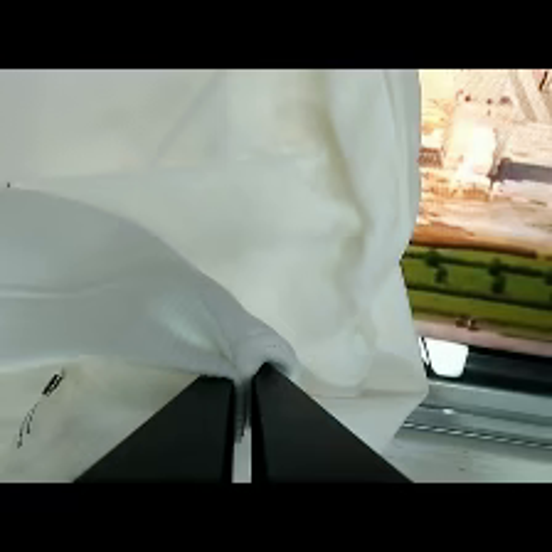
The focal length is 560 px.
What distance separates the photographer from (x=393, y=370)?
0.354 m

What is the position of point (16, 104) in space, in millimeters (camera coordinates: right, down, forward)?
(-117, -105, 295)

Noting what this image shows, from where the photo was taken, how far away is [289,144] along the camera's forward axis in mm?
287

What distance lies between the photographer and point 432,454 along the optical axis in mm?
380

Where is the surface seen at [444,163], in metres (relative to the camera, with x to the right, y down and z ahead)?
(0.107, -0.074, 0.295)

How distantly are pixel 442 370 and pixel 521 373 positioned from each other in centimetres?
4.7

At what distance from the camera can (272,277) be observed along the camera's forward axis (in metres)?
0.321

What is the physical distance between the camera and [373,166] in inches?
11.16

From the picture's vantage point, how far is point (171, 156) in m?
0.294

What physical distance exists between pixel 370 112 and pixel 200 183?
92 mm

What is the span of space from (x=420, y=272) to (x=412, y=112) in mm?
93

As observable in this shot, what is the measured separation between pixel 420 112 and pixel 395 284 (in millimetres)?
98

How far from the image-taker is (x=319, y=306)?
0.328 metres

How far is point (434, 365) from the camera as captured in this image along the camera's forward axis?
1.166 feet

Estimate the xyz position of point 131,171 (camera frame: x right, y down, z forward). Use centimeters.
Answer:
(-5.7, -7.1, 29.6)

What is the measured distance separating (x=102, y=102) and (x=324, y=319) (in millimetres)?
170

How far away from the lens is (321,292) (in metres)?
0.325

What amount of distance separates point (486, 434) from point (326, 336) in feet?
0.435
